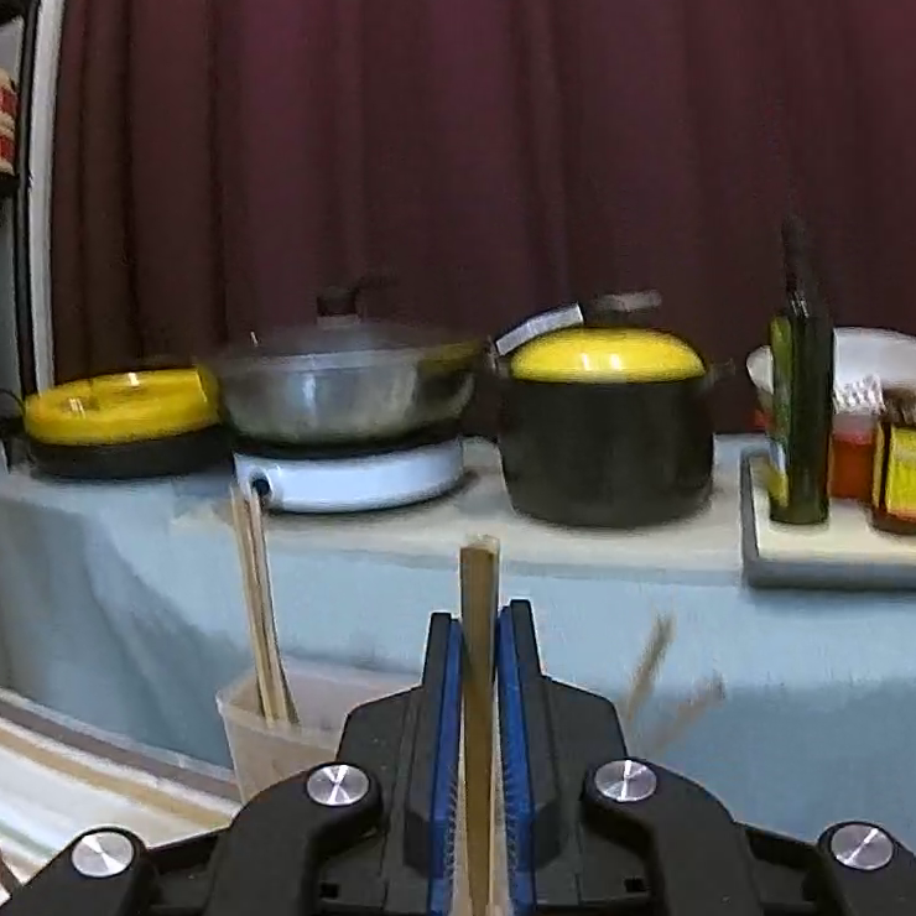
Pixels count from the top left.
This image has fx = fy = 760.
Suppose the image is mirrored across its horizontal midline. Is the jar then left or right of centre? right
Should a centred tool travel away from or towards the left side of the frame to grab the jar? away from
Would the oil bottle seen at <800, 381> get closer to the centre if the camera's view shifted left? no
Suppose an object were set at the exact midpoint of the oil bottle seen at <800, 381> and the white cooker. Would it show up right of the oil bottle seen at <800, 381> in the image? no
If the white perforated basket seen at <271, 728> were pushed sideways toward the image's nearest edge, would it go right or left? left
